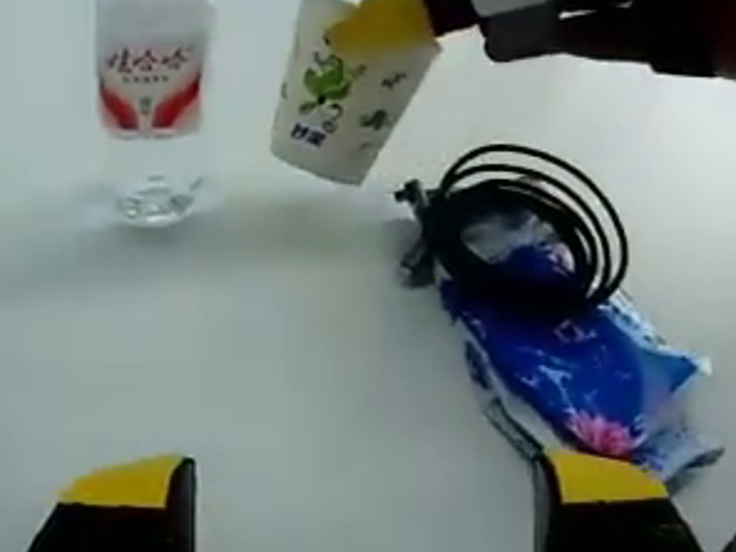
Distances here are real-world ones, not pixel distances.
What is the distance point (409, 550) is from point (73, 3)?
542mm

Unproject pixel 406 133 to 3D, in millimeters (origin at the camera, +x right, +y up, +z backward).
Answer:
(29, 105, -377)

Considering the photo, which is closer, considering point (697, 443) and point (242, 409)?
point (242, 409)

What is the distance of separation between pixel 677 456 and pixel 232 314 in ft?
0.745

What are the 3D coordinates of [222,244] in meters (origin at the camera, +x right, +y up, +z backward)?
(-0.075, 0.015, -0.264)

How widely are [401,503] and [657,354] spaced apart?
5.78 inches

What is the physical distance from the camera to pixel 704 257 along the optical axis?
0.375m

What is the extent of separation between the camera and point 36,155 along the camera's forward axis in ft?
0.886

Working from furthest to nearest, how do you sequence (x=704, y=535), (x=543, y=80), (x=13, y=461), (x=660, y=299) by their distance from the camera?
(x=543, y=80)
(x=660, y=299)
(x=704, y=535)
(x=13, y=461)

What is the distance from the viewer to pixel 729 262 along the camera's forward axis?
0.383 metres

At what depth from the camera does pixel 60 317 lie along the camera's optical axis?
0.689ft

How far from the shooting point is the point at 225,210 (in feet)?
0.922

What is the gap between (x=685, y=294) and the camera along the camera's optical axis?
1.094ft

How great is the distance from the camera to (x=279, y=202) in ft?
0.969

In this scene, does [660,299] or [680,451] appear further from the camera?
[660,299]

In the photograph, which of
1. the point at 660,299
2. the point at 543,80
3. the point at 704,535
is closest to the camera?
the point at 704,535

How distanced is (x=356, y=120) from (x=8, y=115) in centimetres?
25.0

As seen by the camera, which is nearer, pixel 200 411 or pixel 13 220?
pixel 200 411

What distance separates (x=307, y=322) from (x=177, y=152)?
0.330 feet

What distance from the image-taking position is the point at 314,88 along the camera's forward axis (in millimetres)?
228

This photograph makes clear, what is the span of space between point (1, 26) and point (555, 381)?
1.738 feet

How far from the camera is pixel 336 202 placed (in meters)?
0.307

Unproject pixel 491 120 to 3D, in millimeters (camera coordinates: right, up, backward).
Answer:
(105, 131, -426)
